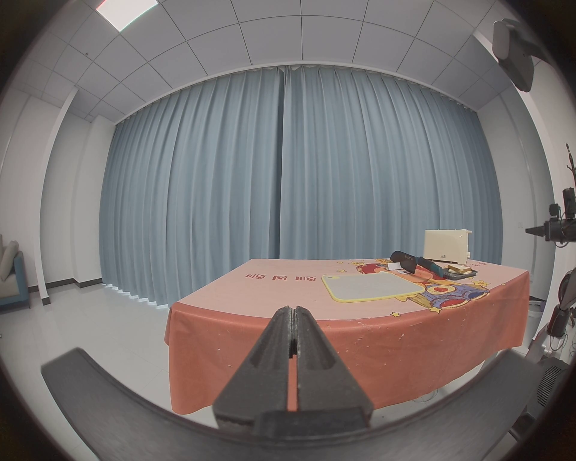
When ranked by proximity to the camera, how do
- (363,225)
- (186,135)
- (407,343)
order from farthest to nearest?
(186,135)
(363,225)
(407,343)

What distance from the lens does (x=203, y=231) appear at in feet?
4.63

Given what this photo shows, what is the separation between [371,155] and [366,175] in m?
0.20

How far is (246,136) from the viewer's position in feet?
4.44

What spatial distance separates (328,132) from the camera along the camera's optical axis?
126.1 centimetres

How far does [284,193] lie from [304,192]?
0.17 meters

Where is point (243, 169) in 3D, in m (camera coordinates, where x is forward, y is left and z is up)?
(1.351, 0.396, 0.561)

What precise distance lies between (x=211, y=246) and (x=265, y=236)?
1.788ft

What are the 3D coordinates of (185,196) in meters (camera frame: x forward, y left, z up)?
(1.426, 1.048, 0.350)

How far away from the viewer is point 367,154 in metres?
1.24

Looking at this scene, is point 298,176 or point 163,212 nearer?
point 298,176

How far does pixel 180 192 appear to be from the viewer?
4.644 feet

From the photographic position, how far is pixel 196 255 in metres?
1.41

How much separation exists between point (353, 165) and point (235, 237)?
1229 millimetres

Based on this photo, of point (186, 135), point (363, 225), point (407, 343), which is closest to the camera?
point (407, 343)

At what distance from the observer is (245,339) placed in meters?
0.23

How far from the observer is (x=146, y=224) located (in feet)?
4.79

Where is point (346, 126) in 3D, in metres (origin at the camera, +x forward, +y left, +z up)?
(1.253, -0.559, 0.984)

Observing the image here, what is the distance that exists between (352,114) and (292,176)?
901 millimetres

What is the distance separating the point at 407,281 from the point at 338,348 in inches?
12.61

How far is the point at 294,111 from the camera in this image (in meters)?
1.31

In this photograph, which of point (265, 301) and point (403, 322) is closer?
point (403, 322)
